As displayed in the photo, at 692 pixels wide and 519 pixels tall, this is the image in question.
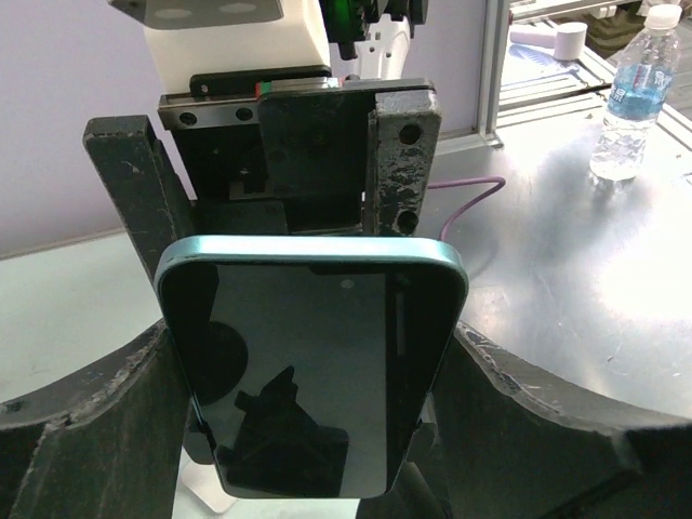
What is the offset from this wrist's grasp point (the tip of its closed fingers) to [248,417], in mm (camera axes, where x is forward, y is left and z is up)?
(-17, 19, -27)

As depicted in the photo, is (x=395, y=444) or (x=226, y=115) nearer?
(x=395, y=444)

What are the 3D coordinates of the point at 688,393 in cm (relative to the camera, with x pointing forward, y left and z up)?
(45.8, -32.9, -12.9)

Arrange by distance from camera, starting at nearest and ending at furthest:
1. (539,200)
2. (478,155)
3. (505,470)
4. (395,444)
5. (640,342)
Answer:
(505,470) < (395,444) < (640,342) < (539,200) < (478,155)

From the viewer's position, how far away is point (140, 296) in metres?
0.644

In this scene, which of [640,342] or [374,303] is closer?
[374,303]

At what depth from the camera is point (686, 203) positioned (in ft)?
2.063

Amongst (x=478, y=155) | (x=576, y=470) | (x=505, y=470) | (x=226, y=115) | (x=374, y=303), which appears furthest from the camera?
(x=478, y=155)

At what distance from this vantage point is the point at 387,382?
12.3 cm

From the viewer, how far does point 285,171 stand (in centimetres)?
17.5

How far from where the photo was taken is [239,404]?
12.8 cm

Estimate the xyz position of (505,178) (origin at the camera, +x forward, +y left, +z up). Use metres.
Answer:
(0.712, -0.240, 0.122)

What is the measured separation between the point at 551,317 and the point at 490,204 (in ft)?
0.666

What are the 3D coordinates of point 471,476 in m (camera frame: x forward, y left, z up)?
(0.099, -0.027, -0.046)

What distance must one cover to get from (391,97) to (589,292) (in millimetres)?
494

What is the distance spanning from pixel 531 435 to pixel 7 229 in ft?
3.147

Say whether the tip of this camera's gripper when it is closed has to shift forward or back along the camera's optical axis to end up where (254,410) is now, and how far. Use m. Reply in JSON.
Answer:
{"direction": "back", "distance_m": 0.019}

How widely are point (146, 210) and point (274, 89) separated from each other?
0.060 metres

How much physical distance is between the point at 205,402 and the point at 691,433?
0.366 ft

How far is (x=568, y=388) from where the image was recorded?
0.082 m

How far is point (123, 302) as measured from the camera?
63.8cm

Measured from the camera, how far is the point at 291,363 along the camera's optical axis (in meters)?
0.118

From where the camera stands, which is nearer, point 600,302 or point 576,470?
point 576,470

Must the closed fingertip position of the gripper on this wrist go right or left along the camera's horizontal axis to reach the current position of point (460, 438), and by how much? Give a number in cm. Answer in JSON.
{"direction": "right", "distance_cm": 3.5}

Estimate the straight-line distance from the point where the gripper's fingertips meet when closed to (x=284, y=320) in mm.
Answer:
41

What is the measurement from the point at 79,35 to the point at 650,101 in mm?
742

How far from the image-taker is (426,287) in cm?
10.4
